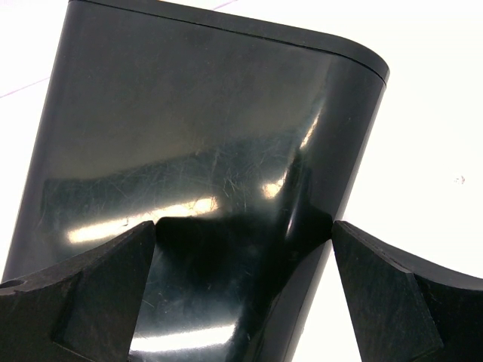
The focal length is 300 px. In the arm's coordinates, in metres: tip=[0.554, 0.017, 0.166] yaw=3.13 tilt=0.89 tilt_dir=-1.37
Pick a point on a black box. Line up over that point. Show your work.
Black box: pixel (204, 113)
Going straight down, the gripper lands at: (241, 229)
Error right in the image ~ -0.016 m
Error up in the image ~ 0.058 m
Image right, in the arm's axes = (cos(yaw), sin(yaw)) = (cos(3.13), sin(3.13)) = (-1.000, 0.012)
Image up, in the arm's axes = (-sin(yaw), cos(yaw)) = (-0.012, -1.000)
Move = error right * image right + error up * image up = -0.016 * (-1.000, 0.012) + 0.058 * (-0.012, -1.000) = (0.015, -0.058) m
Target = tip + move = (0.554, 0.017) + (0.015, -0.058) = (0.569, -0.041) m
Length of the move = sqrt(0.015**2 + (-0.058)**2) = 0.060 m
Lined up before moving (within 0.02 m)? 0.060 >= 0.02, so no
